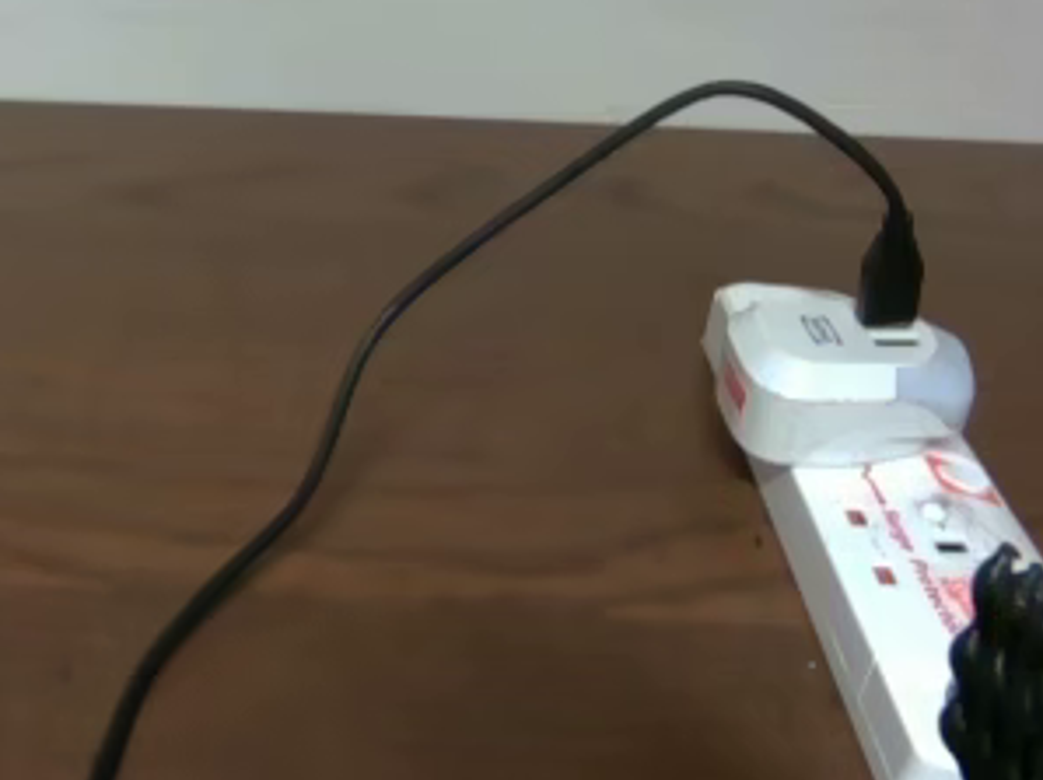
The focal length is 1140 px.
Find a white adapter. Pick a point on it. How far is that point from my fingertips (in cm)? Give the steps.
Where the fingertips would meet: at (368, 708), depth ≈ 9.5 cm
White adapter: at (845, 396), depth ≈ 32.6 cm
Ahead = object depth − fingertip depth = 32.6 − 9.5 = 23.1 cm
Right of the fingertips ≈ 13.7 cm
Down from the fingertips ≈ -0.5 cm
Straight-line distance = √(ahead² + right² + down²) = √(23.1² + 13.7² + (-0.5)²) = 26.9 cm
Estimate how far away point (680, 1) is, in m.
0.590
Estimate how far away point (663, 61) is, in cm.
60.7
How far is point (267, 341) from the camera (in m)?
0.434
